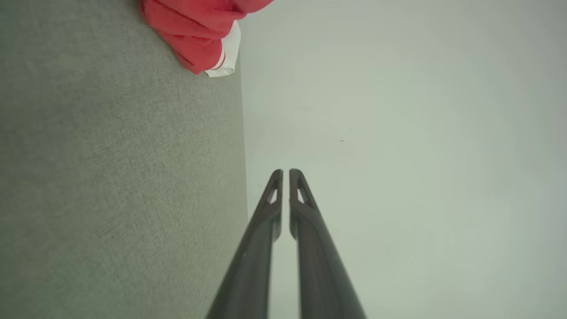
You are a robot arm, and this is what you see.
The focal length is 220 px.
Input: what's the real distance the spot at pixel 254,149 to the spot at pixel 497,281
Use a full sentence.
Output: Taking depth into account, the spot at pixel 254,149 and the spot at pixel 497,281 are 974 millimetres apart.
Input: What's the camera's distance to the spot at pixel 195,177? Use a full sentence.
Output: The camera is separated from the spot at pixel 195,177 by 214 millimetres.
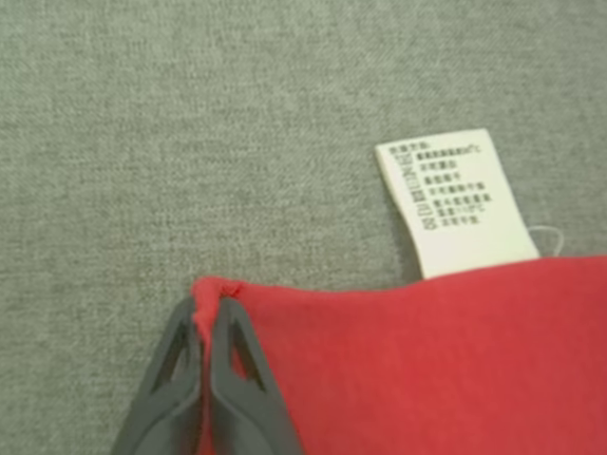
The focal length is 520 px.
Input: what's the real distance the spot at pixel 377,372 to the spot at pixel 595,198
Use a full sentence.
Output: Taking depth into account, the spot at pixel 377,372 and the spot at pixel 595,198 are 60 millimetres apart.
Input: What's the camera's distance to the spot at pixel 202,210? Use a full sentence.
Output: The camera is separated from the spot at pixel 202,210 by 100 millimetres.
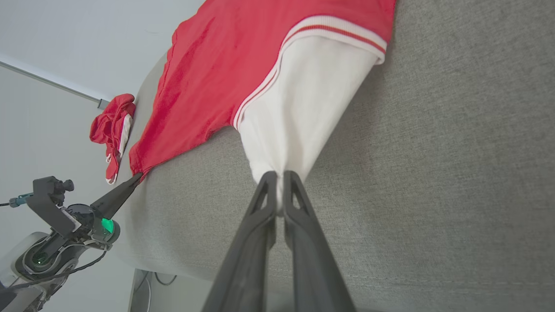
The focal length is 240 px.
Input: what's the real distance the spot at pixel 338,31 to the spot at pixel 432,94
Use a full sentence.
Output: Taking depth into account, the spot at pixel 338,31 and the spot at pixel 432,94 are 65 millimetres apart.
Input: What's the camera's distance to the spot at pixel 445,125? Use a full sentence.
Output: The camera is separated from the spot at pixel 445,125 by 126 millimetres.
